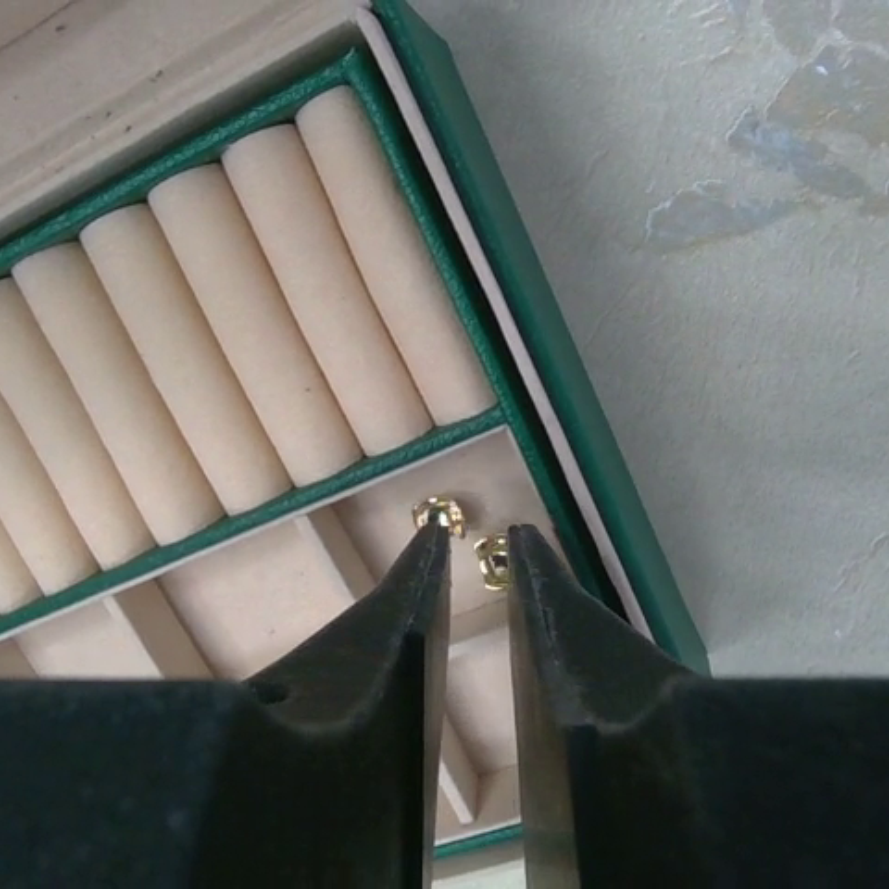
For this image, determine the depth of the green jewelry box at (375,50). Answer in centimeters.
12.9 cm
For this frame, decide whether the end effector is aligned with the green jewelry box at (375,50) to within 4 cm. (Y/N)
N
